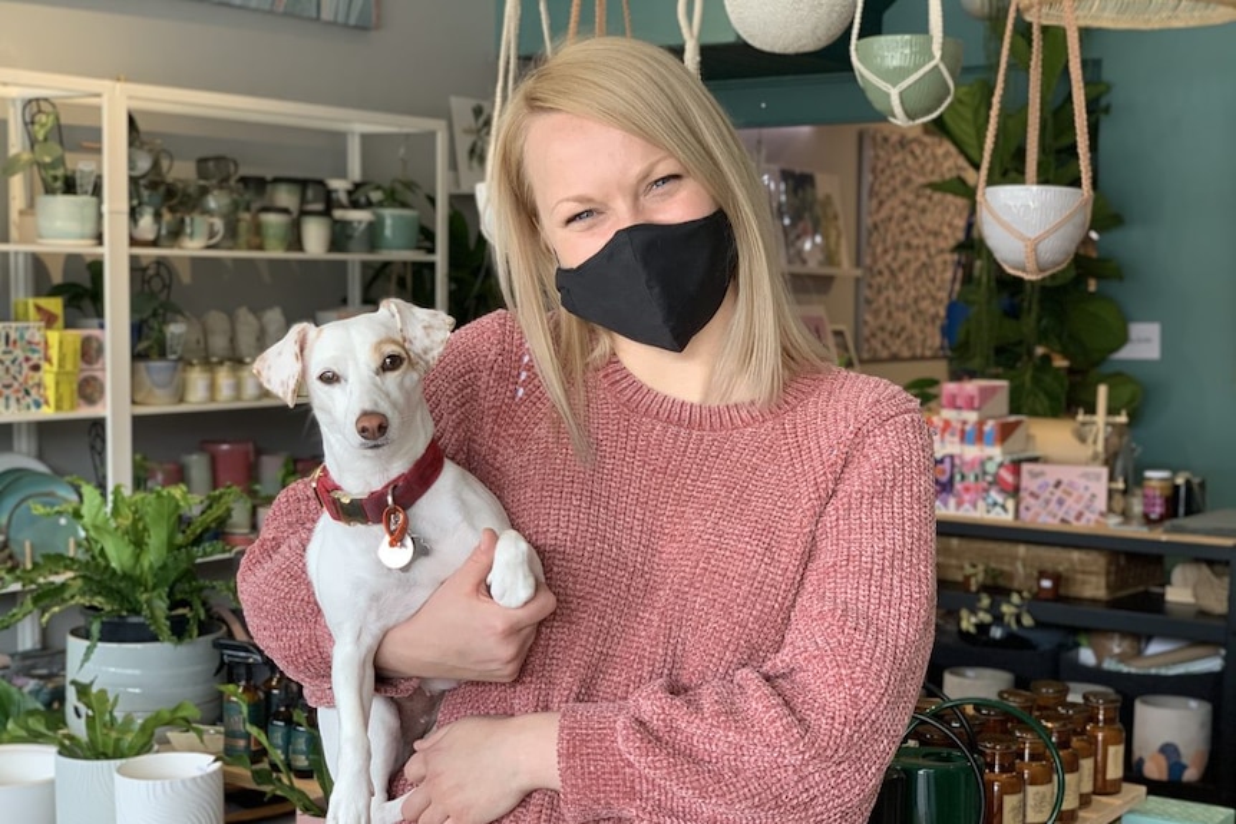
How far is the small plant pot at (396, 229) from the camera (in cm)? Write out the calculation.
Edge pixels: (372, 229), (420, 229)
Physical size ≈ 16.1 cm
Size in pixels = 420 - 372 = 48 px
Focal length ≈ 1550 px
Distance = focal length · physical size / size in pixels = 1550 · 16.1 / 48 = 519.9 cm
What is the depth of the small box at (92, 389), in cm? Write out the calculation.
Edge pixels: (90, 370), (90, 412)
Physical size ≈ 11.6 cm
Size in pixels = 412 - 370 = 42 px
Distance = focal length · physical size / size in pixels = 1550 · 11.6 / 42 = 428.1 cm
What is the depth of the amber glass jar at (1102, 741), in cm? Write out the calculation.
Edge pixels: (1101, 690), (1112, 795)
Physical size ≈ 15.5 cm
Size in pixels = √((1112 - 1101)² + (795 - 690)²) = 106 px
Distance = focal length · physical size / size in pixels = 1550 · 15.5 / 106 = 226.7 cm
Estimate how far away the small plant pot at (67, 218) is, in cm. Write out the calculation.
Edge pixels: (35, 217), (100, 217)
Physical size ≈ 17.7 cm
Size in pixels = 100 - 35 = 65 px
Distance = focal length · physical size / size in pixels = 1550 · 17.7 / 65 = 422.1 cm
